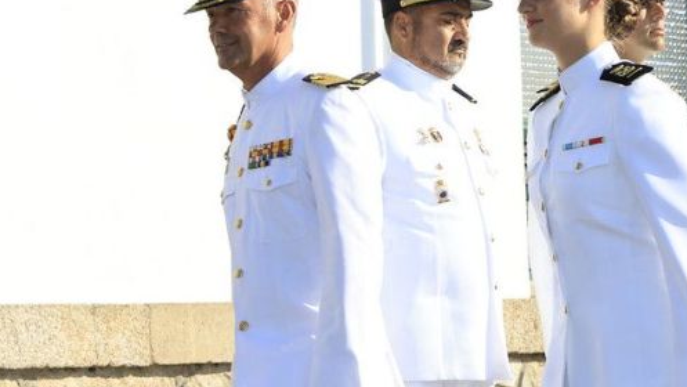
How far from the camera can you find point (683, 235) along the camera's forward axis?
9575 mm

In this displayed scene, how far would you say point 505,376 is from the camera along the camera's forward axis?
12.3 meters

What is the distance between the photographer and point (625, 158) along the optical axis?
977cm

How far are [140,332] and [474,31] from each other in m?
3.27

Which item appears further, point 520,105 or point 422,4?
point 520,105

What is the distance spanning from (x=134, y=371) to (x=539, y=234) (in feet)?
11.6

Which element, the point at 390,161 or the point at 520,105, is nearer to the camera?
the point at 390,161

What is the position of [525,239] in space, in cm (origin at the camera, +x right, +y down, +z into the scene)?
(73, 19, 1700)

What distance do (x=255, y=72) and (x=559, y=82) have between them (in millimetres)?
869

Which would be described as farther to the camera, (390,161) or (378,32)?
(378,32)

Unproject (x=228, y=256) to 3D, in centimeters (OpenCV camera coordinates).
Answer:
(-41, 22, 1514)

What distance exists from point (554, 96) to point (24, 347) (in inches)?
129

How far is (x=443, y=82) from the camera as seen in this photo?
12760mm

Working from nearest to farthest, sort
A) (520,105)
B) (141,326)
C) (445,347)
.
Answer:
1. (445,347)
2. (141,326)
3. (520,105)

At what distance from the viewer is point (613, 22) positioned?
10502mm

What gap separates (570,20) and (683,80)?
928 cm

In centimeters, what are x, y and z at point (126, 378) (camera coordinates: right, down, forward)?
(-72, 61, 1405)

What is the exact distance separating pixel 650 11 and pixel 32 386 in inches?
107

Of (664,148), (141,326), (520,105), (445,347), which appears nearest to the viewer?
(664,148)

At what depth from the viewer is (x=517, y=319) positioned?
15.8m

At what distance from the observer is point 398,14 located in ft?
43.0

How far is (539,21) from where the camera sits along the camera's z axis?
10.3 metres

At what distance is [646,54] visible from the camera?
1203 centimetres
